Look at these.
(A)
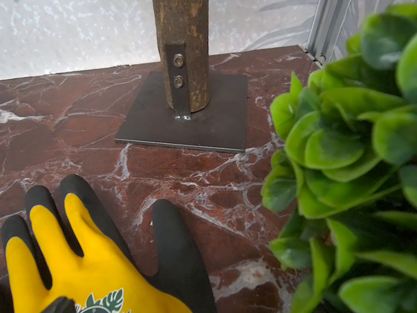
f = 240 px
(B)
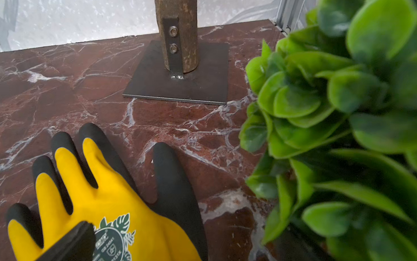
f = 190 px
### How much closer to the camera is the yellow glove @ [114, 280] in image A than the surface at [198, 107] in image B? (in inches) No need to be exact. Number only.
4

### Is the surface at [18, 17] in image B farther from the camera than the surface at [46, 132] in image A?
Yes.

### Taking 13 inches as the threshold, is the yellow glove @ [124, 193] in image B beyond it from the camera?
No.

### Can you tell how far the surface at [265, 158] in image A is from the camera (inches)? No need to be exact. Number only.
10

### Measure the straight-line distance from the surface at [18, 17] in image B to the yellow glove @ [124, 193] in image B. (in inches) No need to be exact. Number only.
17

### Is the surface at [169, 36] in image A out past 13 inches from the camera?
No.

